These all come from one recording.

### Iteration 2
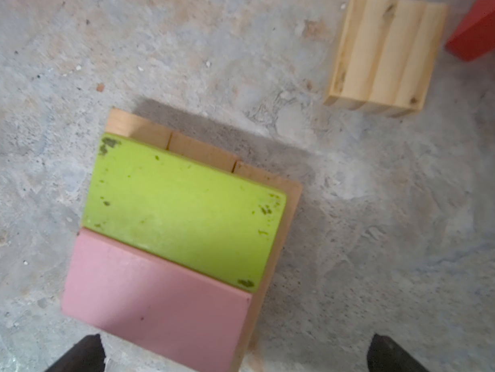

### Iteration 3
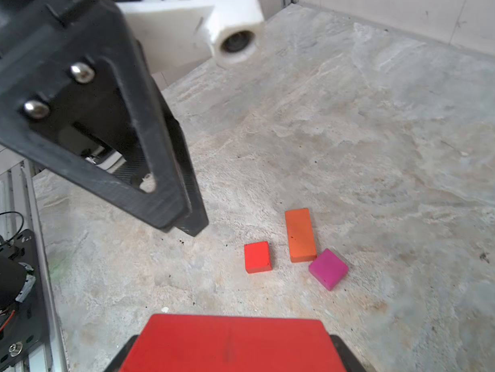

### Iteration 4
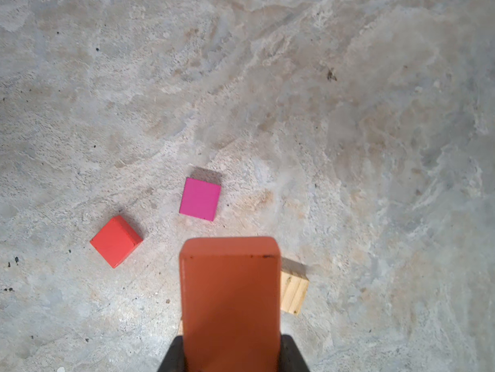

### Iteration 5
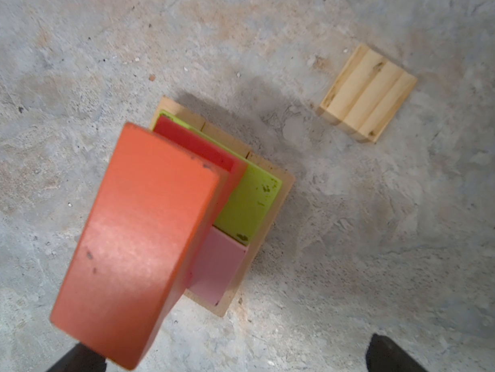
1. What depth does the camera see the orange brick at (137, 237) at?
7.1 cm
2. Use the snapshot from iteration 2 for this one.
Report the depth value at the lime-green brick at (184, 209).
8.2 cm
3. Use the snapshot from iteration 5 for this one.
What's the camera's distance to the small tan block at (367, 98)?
12.3 cm
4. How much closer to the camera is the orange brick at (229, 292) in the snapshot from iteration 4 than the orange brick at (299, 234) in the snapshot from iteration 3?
24.7 cm
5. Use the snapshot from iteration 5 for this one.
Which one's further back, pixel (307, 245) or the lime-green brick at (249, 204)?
pixel (307, 245)
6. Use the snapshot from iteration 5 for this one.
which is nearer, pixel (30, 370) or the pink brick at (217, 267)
the pink brick at (217, 267)
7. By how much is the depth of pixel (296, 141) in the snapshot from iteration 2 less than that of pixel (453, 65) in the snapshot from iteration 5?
2.6 cm
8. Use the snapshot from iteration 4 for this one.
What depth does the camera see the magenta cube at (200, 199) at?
22.6 cm
